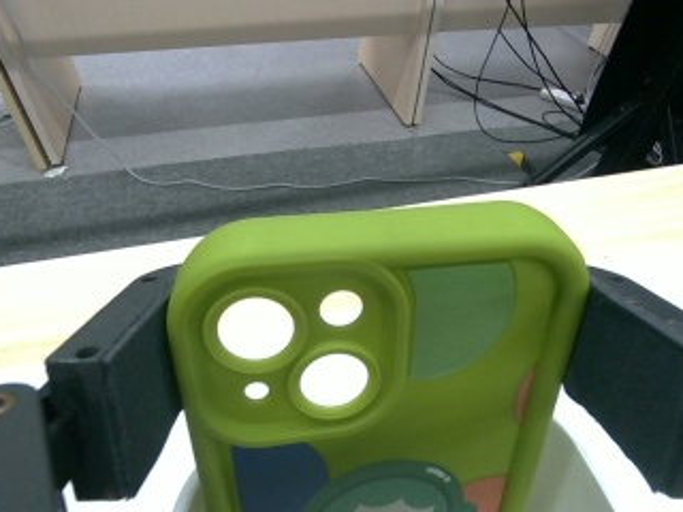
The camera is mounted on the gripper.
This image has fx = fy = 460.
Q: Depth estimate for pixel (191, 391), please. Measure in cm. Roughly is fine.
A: 8 cm
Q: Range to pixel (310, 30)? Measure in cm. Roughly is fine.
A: 138 cm
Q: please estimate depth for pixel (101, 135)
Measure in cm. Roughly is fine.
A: 158 cm
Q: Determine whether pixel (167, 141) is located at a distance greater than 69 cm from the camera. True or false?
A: true
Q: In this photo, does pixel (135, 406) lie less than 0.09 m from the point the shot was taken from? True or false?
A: true
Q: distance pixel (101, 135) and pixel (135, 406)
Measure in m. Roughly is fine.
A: 1.77 m
